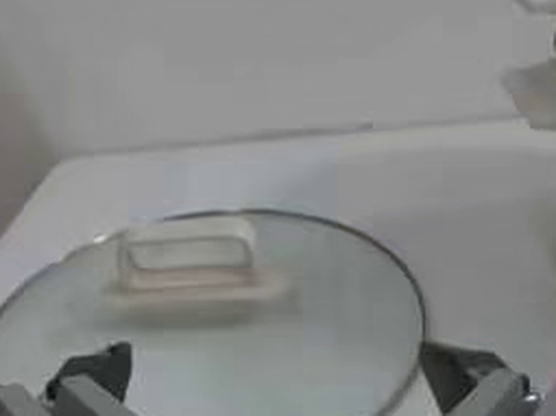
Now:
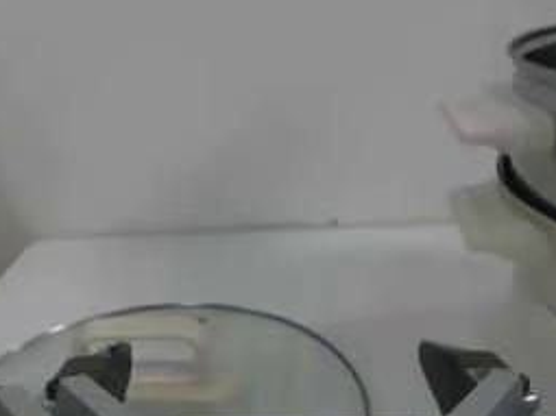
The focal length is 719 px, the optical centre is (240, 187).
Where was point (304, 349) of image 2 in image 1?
[348, 247]
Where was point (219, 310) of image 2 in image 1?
[267, 215]
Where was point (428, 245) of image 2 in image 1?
[467, 140]
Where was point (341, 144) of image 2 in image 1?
[373, 40]
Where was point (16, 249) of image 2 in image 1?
[44, 166]
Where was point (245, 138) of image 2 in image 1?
[273, 38]
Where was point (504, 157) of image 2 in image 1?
out of view
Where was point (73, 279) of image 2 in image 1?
[105, 192]
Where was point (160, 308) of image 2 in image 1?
[197, 214]
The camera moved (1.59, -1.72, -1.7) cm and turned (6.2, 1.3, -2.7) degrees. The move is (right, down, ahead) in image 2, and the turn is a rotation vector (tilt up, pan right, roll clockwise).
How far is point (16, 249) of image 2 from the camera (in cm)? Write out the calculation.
Match in image 1: (44, 166)
Lens distortion: small
Corrected for the turn = (44, 166) rotated by (-6.2, -1.3, 2.7) degrees = (25, 234)
Disparity in y = 234 - 249 = -15 px
Pixels from centre = 234 - 187 = 47 px
Depth = (focal length * move down - pixels from centre * move ahead) / disparity = (719 * (-1.72) - 47 * (-1.7)) / (-15) = (-1236.68 - (-79.9)) / (-15) = -1156.78 / (-15) = 77.1 cm
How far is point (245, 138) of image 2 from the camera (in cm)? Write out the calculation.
Match in image 1: (273, 38)
Lens distortion: small
Corrected for the turn = (273, 38) rotated by (-6.2, -1.3, 2.7) degrees = (261, 119)
Disparity in y = 119 - 138 = -19 px
Pixels from centre = 119 - 187 = -68 px
Depth = (focal length * move down - pixels from centre * move ahead) / disparity = (719 * (-1.72) - (-68) * (-1.7)) / (-19) = (-1236.68 - 115.6) / (-19) = -1352.28 / (-19) = 71.2 cm
